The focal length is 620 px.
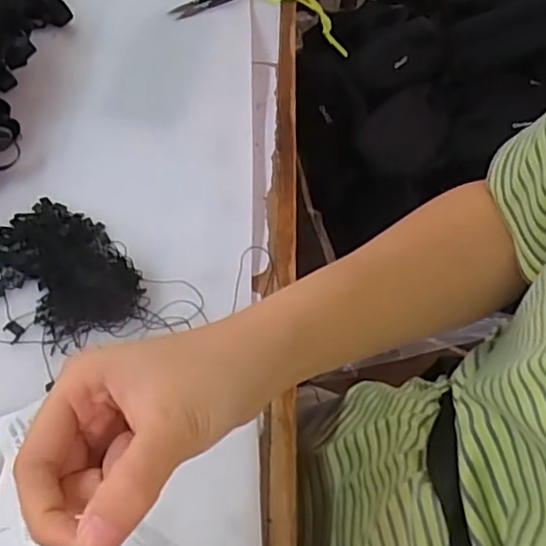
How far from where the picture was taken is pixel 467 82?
885 mm

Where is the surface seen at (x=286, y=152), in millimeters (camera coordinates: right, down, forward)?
(12, -113, 571)

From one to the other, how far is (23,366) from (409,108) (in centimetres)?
62.9

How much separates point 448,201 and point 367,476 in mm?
182

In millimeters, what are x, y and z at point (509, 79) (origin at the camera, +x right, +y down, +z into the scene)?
(339, -282, 899)

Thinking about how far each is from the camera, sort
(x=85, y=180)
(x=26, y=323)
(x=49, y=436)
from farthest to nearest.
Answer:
1. (x=85, y=180)
2. (x=26, y=323)
3. (x=49, y=436)

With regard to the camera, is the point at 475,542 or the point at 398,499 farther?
the point at 398,499

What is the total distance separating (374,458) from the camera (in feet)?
1.403

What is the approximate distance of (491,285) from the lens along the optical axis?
1.224 feet

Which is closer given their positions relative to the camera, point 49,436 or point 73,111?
point 49,436

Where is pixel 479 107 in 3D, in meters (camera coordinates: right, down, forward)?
(0.291, -0.237, 0.886)

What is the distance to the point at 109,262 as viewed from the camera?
0.454 metres

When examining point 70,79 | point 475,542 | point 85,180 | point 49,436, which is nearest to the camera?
point 49,436

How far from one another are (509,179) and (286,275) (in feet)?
0.626

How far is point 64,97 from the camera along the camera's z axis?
549 mm

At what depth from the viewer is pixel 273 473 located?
418 mm

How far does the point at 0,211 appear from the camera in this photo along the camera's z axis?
1.598 ft

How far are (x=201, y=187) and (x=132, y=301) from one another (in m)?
0.136

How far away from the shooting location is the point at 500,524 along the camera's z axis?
32.3 cm

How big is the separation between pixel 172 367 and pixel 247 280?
0.747 feet

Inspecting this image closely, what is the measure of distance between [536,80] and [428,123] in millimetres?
188

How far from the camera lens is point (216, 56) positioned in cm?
61.5
